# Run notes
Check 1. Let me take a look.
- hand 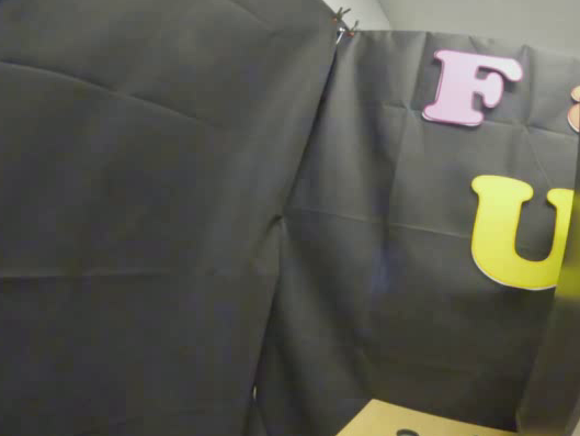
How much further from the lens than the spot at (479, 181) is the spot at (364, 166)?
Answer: 0.162m.
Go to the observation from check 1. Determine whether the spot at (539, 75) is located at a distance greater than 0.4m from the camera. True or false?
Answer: True.
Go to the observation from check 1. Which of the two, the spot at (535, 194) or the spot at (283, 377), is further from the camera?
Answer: The spot at (283, 377).
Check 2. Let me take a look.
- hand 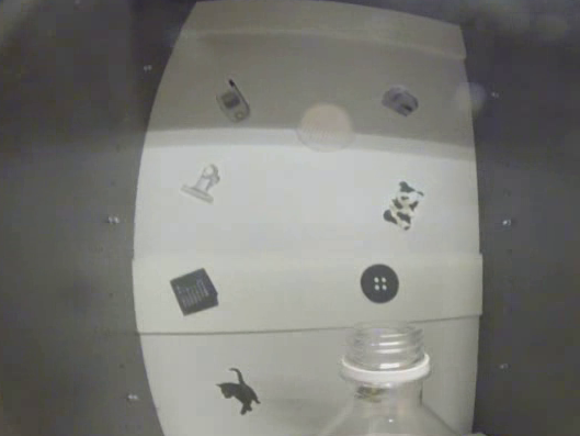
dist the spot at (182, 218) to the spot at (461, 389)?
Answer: 0.367m.
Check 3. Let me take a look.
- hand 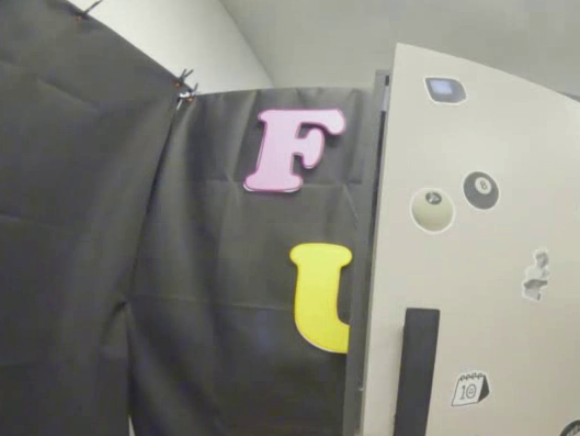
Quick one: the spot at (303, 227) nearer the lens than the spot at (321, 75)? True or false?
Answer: True.
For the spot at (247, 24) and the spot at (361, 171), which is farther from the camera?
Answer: The spot at (247, 24).
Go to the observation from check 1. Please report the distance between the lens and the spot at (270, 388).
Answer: 1.004m.
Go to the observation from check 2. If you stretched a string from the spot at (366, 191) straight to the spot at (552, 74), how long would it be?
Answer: 0.233m.
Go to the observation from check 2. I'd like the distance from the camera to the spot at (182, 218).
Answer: 0.334m.
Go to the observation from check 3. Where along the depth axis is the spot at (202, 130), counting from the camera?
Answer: 1.250m.
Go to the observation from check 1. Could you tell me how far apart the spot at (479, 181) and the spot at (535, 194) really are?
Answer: 0.162m.
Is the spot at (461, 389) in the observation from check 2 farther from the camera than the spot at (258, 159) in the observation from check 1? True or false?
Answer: False.
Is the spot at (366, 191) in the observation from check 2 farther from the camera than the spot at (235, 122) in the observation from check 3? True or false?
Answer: False.
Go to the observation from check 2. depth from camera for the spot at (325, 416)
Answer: 0.302m.
